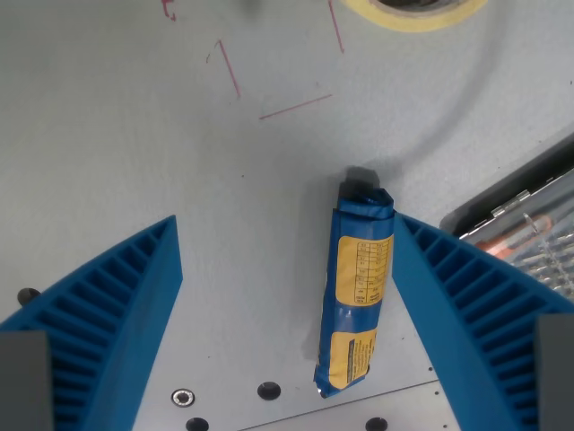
Operator: Distance from the blue bag at pixel 356,292 to the surface at 272,72 (centimeters)? Round it. Format: JSON
Robot: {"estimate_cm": 15}
Operator: Find the distance between the blue bag at pixel 356,292 and the camera. (Unit: centimeters) Round it. Format: JSON
Robot: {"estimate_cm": 35}
Operator: Would you say the surface at 17,35 is behind the surface at 214,405, depth-wise, from the camera's view? Format: JSON
Robot: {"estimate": false}
Operator: How far from the camera would you say the surface at 343,191 is (centimeters)? Round it. Format: JSON
Robot: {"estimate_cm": 35}
